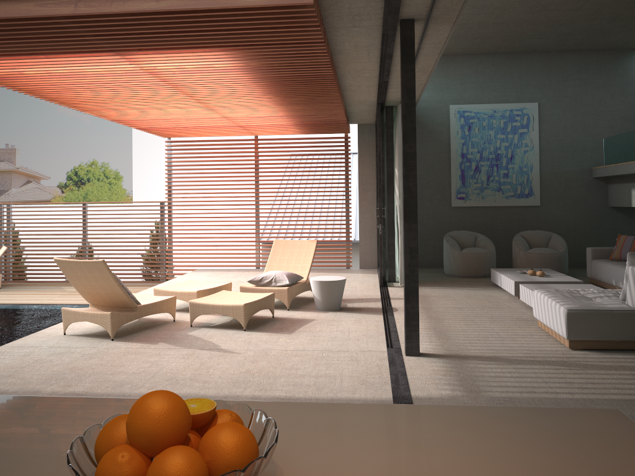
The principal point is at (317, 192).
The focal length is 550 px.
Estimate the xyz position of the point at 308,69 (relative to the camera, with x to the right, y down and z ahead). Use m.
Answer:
(-0.10, -1.32, 5.90)

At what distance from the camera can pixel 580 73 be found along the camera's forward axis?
427 inches

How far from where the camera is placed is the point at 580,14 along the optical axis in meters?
8.75

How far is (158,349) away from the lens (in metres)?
5.16

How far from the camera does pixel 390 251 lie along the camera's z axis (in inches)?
359

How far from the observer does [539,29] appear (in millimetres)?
9493

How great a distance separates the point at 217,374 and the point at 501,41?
8334 millimetres

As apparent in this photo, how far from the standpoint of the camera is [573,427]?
107cm

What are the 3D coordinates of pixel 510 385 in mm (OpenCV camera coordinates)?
(1395, 1405, 3972)

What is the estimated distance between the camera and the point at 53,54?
5.11m

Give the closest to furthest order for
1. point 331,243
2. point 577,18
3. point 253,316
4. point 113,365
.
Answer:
point 113,365
point 253,316
point 577,18
point 331,243

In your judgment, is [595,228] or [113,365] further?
[595,228]

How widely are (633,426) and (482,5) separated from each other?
8148 mm

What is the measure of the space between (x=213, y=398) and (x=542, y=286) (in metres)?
4.78

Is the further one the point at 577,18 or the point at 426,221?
the point at 426,221

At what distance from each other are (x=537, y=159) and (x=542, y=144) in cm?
31

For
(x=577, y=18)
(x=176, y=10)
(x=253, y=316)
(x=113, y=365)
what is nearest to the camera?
(x=176, y=10)

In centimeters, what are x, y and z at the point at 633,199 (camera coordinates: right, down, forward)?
(561, 14, 974)

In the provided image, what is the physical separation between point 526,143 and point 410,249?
23.4ft

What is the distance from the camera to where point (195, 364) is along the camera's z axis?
4654 millimetres

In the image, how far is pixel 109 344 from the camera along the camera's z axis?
5.37 meters

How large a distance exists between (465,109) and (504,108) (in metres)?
0.77

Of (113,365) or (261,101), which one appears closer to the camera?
(113,365)
